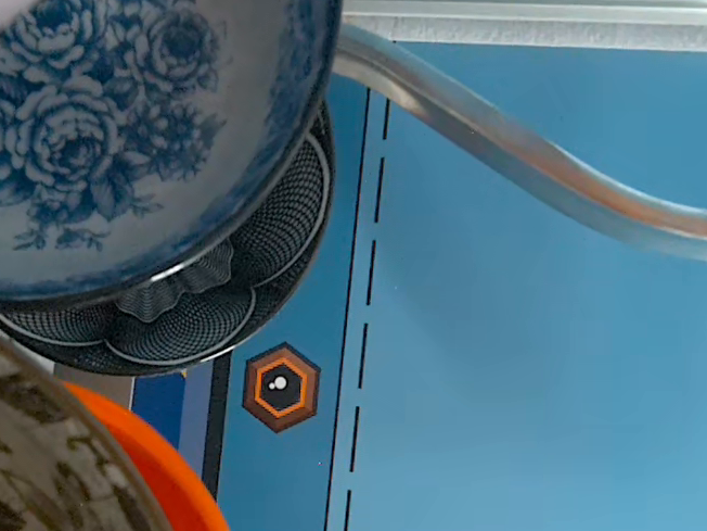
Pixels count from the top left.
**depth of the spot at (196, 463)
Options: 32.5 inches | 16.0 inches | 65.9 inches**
16.0 inches

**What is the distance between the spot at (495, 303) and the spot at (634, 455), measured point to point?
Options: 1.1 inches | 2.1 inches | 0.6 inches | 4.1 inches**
4.1 inches

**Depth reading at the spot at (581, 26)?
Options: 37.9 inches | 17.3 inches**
17.3 inches

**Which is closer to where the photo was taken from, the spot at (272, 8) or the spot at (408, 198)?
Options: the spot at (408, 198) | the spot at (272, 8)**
the spot at (272, 8)

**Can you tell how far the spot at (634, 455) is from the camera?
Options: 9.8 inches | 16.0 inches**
16.0 inches

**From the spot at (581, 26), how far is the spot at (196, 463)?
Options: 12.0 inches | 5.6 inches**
12.0 inches

